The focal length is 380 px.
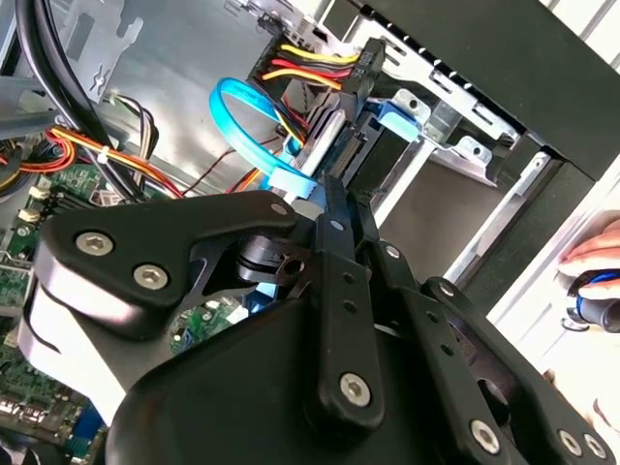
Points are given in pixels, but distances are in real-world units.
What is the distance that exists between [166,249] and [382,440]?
5.4 centimetres

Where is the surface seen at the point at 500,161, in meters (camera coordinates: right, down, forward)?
(0.081, -0.029, 0.162)

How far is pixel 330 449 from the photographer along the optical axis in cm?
6.0

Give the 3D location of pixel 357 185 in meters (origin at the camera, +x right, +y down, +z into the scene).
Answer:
(0.022, -0.020, 0.172)

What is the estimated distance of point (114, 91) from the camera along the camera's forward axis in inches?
9.96

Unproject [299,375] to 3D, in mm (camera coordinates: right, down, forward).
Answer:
(-2, 27, 70)

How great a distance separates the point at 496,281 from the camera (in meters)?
0.170

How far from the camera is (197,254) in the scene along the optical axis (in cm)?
8.9

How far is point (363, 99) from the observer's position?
142 mm

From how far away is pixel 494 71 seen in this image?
0.461 feet

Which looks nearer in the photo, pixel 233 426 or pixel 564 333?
pixel 233 426

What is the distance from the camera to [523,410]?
0.086m

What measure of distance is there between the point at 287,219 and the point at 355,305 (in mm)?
37

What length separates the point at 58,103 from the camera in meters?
0.187

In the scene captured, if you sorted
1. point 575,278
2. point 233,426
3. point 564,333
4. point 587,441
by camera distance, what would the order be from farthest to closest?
point 564,333 → point 575,278 → point 587,441 → point 233,426

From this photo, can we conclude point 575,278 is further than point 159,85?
Yes

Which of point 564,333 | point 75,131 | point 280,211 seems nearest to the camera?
point 280,211

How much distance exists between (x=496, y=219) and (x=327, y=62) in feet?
0.325

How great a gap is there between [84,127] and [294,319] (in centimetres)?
18.1

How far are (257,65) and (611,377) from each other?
545mm

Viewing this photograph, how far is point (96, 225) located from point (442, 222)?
201mm

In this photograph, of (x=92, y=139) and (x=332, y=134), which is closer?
(x=332, y=134)

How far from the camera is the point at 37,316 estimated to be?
7.4 centimetres
